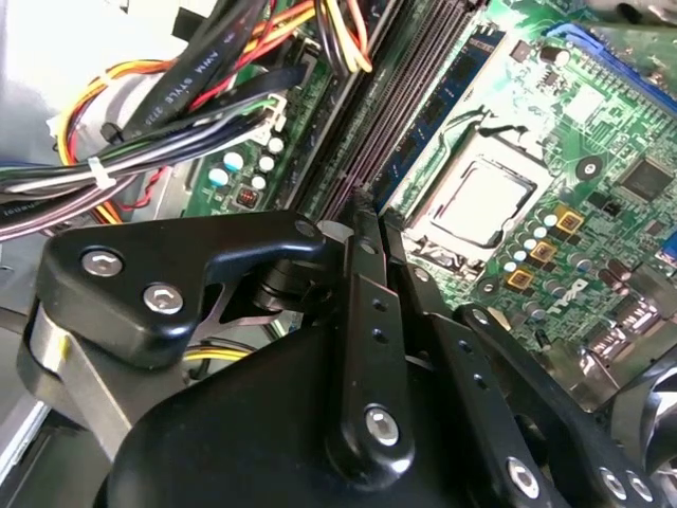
Work out how much farther the surface at (658, 290) lies from the camera than the surface at (286, 173) does. I need it in millimeters. Answer in a sentence.
Depth difference is 40 mm.

Assess if the surface at (600, 409) is at a larger distance from the camera than the surface at (470, 373).
yep

Quick one: depth of the surface at (449, 210) (millimeters)? Tell me briefly.
Roughly 190 mm.

More than 42 mm between the camera and the surface at (339, 362)?
yep

Are the camera and the surface at (618, 368) less than 100 mm apart?
nope

